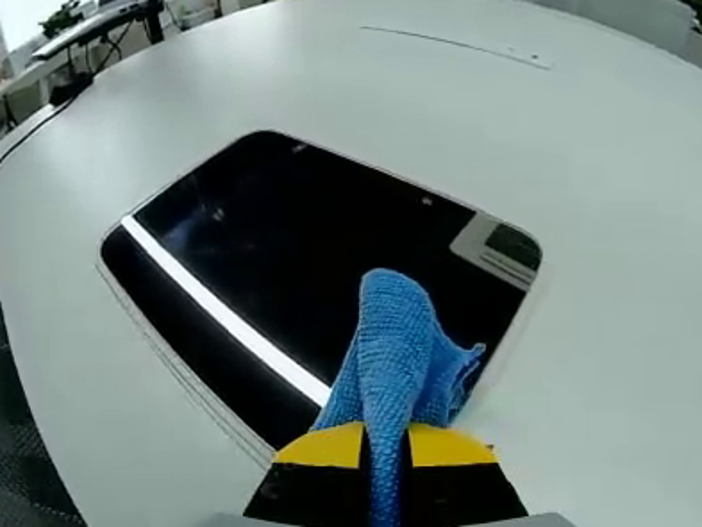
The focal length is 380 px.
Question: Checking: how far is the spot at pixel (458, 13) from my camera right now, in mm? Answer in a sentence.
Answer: I'd say 582 millimetres.

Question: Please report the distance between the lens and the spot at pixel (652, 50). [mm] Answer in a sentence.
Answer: I'd estimate 535 millimetres.

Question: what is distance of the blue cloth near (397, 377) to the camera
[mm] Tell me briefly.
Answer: 107 millimetres.

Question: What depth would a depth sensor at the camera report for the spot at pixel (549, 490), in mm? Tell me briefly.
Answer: Close to 104 millimetres.

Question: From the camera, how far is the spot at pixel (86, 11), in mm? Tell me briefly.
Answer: 1680 millimetres, roughly.

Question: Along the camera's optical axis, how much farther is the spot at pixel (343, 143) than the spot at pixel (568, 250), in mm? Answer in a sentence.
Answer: The spot at pixel (343, 143) sits 80 millimetres further back.

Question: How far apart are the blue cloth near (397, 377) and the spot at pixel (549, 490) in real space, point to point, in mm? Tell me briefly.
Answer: 75 millimetres

